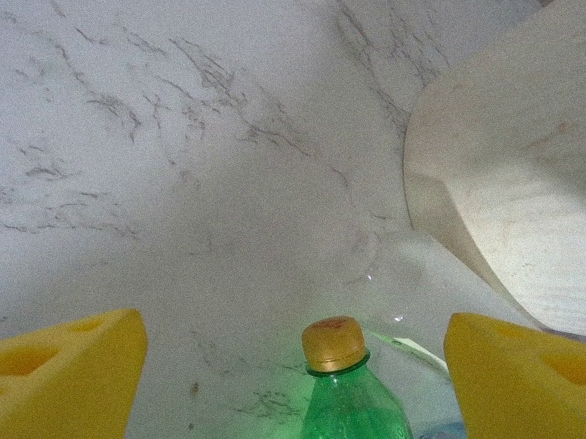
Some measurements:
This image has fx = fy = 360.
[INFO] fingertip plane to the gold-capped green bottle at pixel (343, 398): 0.036 m
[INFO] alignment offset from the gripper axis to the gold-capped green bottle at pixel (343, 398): Right 0.023 m, then down 0.083 m
